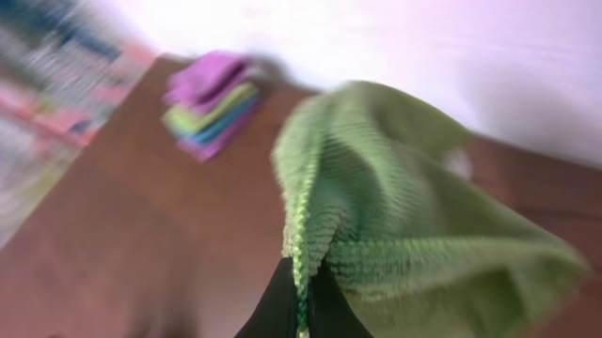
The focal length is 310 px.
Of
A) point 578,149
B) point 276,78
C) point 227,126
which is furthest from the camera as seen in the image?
point 276,78

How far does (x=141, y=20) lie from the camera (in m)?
0.793

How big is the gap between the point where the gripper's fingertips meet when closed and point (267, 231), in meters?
0.424

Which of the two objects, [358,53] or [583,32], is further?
[358,53]

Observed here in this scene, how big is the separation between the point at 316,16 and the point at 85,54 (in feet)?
2.702

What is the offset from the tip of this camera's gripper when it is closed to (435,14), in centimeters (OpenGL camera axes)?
(15.7, 21.1, -25.3)

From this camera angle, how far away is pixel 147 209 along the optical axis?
63.3 centimetres

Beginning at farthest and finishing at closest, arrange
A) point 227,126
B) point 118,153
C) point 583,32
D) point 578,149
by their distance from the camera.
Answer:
point 118,153, point 227,126, point 578,149, point 583,32

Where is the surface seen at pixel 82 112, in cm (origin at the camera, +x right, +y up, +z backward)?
(-69.2, 17.8, -96.8)

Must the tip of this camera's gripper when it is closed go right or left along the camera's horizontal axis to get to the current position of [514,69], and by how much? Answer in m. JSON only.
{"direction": "right", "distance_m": 0.250}

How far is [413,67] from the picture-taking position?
430 mm

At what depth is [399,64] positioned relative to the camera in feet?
1.442

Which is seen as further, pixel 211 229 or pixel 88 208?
pixel 88 208

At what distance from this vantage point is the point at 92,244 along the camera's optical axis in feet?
2.121

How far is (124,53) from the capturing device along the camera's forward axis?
0.966m

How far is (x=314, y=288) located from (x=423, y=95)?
455mm

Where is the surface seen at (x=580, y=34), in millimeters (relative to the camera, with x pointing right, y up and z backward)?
(267, 126, -286)

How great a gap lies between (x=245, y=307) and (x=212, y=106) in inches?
14.01

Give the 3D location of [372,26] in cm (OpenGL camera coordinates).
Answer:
(10.0, 19.1, -41.2)

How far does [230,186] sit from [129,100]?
485mm

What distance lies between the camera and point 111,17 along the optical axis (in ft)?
2.933

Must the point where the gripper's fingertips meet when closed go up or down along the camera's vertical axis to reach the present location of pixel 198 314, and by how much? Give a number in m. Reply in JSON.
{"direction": "down", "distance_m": 0.202}

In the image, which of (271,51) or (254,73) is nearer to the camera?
(271,51)

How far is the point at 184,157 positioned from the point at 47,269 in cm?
39.2

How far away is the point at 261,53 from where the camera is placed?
24.31 inches

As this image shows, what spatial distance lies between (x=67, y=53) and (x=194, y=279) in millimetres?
811

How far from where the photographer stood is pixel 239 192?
56.6cm
